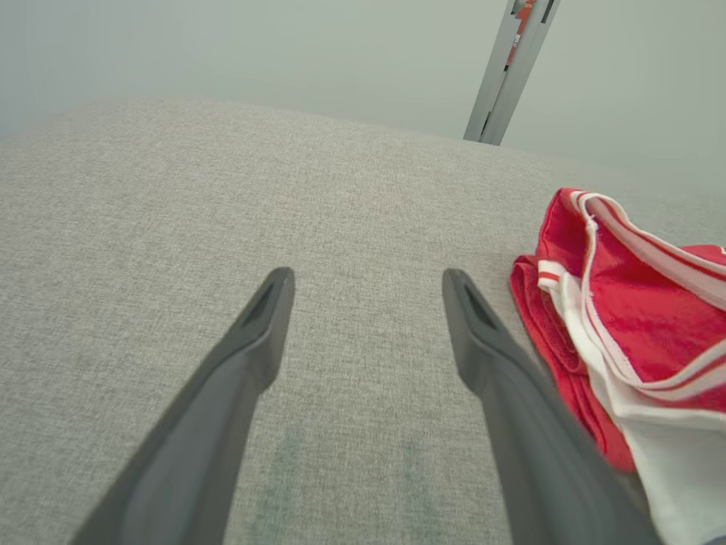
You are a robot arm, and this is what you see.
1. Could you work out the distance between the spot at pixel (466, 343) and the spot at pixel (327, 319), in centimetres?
11.4
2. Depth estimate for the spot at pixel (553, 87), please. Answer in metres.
0.636
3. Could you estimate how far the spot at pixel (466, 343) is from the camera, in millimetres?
86
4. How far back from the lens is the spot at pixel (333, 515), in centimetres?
13.6
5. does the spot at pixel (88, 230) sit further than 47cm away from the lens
No
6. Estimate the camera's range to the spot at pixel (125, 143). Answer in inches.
11.4
